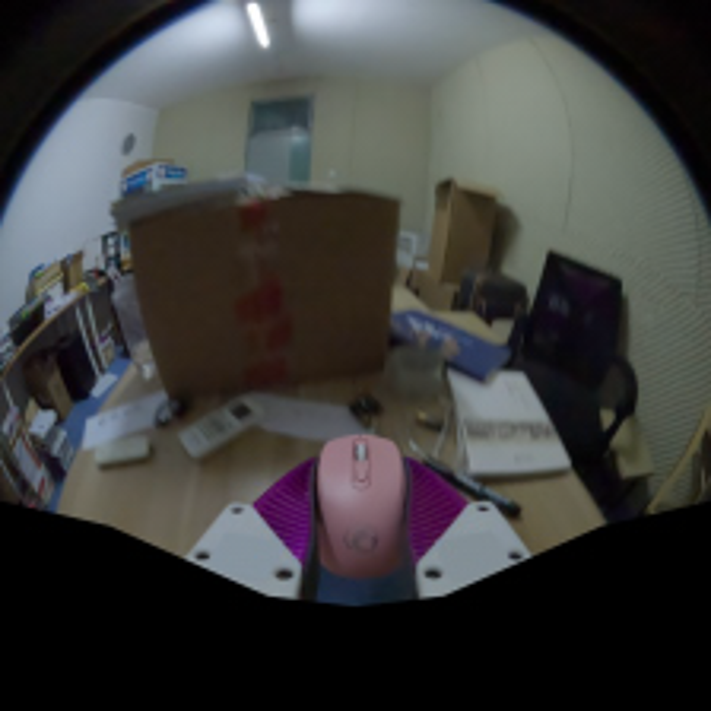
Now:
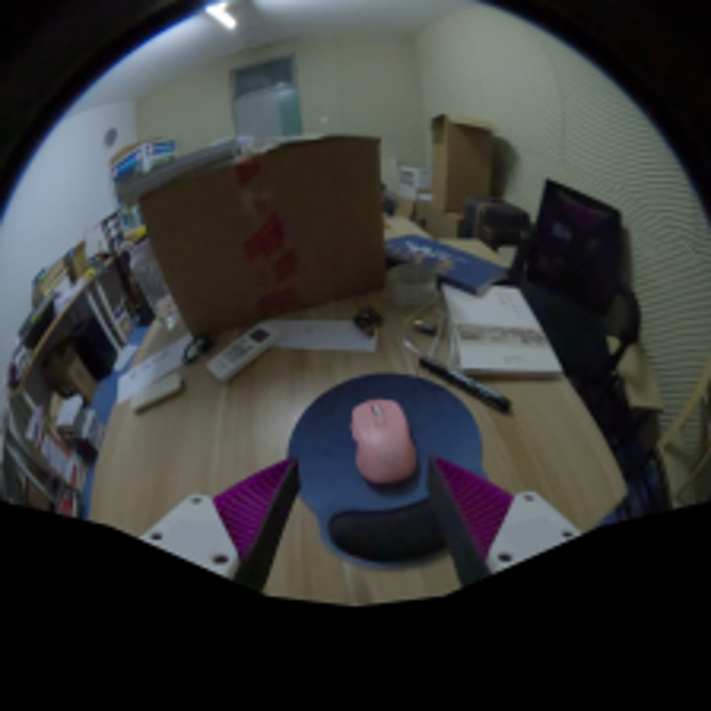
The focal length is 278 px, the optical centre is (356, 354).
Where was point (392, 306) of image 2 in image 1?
[392, 393]
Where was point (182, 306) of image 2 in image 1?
[159, 359]
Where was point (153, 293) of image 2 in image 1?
[133, 334]
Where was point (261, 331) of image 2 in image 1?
[244, 407]
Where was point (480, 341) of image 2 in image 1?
[490, 439]
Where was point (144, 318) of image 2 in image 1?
[128, 349]
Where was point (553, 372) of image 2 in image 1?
[563, 469]
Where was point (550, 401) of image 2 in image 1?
[558, 499]
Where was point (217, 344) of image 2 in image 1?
[193, 411]
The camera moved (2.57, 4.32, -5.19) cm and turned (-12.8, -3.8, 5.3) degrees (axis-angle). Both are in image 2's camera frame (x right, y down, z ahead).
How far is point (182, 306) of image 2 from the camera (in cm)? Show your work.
Same point in image 1: (159, 359)
Lens distortion: too large to triangulate
Estimated depth ≈ 44.1 cm
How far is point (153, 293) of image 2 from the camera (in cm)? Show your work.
Same point in image 1: (133, 334)
Lens distortion: too large to triangulate
Estimated depth ≈ 48.4 cm
